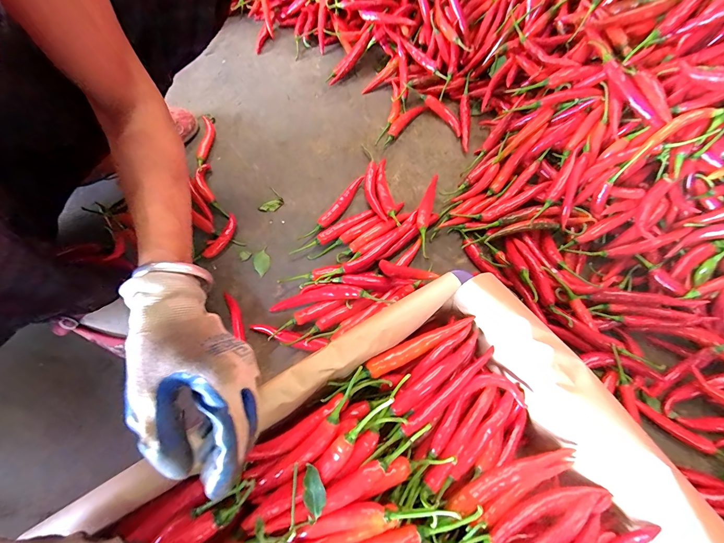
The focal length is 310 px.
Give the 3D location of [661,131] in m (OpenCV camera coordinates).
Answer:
(0.408, -0.191, 0.425)

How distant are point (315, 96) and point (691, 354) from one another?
2.492ft

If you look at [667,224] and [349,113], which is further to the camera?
[349,113]

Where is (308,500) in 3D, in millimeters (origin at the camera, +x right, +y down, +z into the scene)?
(-45, 192, 261)

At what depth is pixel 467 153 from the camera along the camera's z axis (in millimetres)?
587

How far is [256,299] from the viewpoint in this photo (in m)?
0.453

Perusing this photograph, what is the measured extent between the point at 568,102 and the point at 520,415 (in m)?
0.475

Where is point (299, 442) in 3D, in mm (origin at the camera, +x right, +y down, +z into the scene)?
(-57, 155, 284)

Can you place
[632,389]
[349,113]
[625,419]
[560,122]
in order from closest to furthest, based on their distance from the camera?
[625,419]
[632,389]
[560,122]
[349,113]

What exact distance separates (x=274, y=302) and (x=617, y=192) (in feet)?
1.754

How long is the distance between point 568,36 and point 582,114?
0.525ft

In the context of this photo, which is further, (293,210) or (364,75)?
(364,75)

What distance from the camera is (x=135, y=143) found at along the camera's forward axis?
0.272m

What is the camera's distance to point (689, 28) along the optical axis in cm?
42.7

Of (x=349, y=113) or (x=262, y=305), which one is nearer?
(x=262, y=305)

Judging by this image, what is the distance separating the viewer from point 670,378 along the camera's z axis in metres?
0.405

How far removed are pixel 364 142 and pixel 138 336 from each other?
50.1cm

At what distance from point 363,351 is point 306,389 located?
2.51 inches

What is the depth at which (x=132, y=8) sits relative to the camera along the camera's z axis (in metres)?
0.295

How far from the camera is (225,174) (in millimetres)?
544

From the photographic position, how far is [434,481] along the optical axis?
288 millimetres

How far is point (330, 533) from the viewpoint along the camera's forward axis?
0.263 m

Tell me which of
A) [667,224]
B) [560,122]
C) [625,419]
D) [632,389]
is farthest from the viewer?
[560,122]
